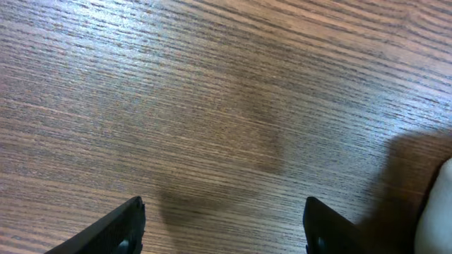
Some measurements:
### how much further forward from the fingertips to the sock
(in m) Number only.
0.012

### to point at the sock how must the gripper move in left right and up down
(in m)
right 0.109 / down 0.029

